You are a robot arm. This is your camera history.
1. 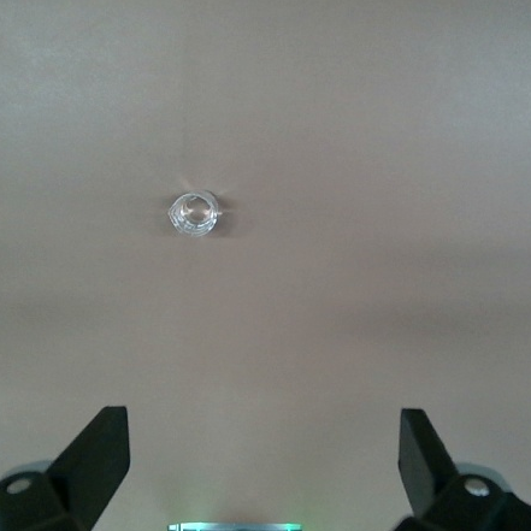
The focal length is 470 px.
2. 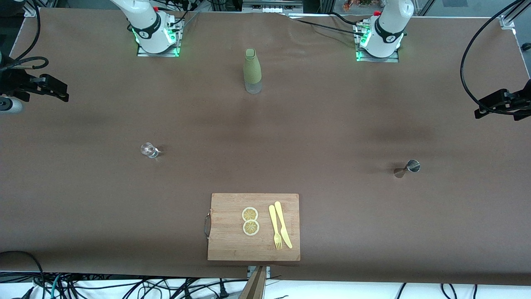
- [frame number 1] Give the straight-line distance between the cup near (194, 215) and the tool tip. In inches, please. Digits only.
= 17.1
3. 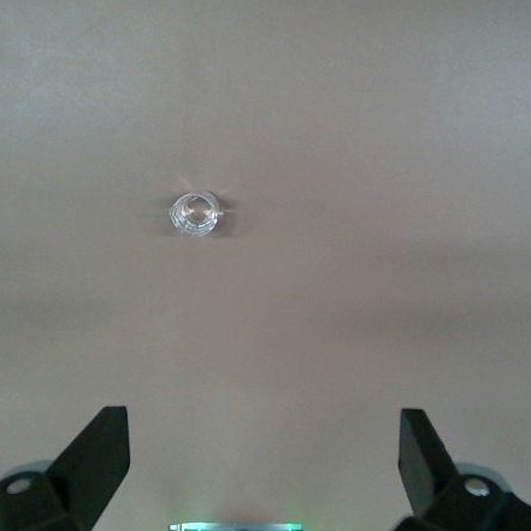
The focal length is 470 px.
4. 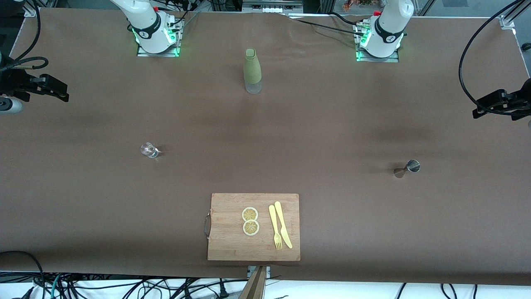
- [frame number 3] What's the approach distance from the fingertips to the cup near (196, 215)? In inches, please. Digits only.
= 16.3
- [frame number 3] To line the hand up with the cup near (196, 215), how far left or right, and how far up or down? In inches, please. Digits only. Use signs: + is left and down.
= [+4.3, -2.2]
